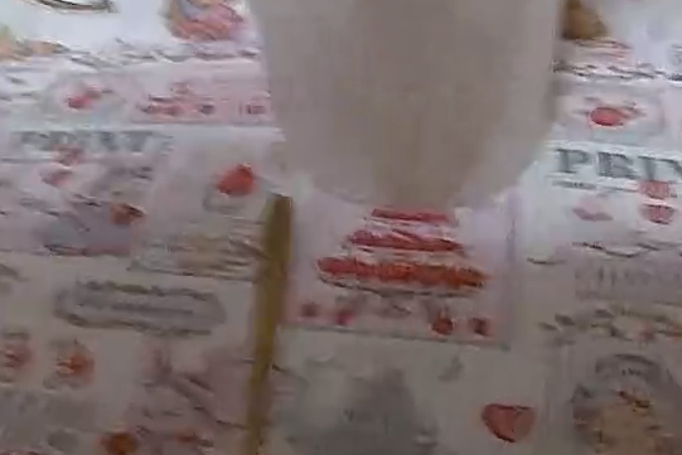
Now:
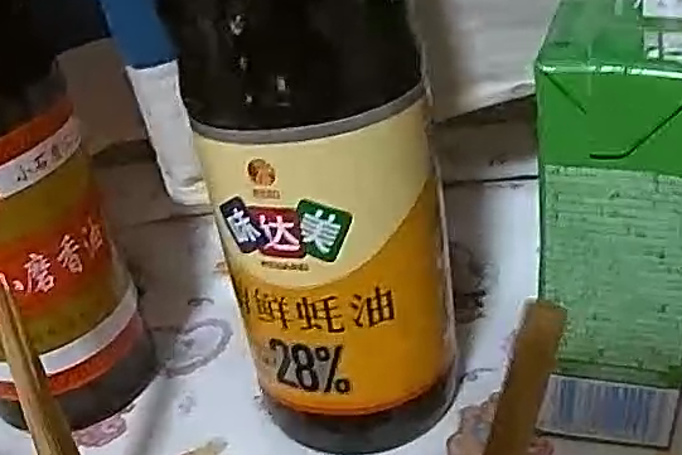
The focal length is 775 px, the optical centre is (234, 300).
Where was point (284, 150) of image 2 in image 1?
out of view
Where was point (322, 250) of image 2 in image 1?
out of view
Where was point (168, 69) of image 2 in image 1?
out of view
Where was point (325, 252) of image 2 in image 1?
out of view
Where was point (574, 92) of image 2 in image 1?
out of view
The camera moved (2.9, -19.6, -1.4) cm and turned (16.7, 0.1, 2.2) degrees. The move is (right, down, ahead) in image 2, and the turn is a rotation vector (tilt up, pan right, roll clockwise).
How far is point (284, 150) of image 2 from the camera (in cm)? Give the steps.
In image 1: out of view, so can't triangulate
Depth by eye ≈ 16.3 cm
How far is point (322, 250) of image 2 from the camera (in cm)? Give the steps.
In image 1: out of view, so can't triangulate
Depth by eye ≈ 17.6 cm
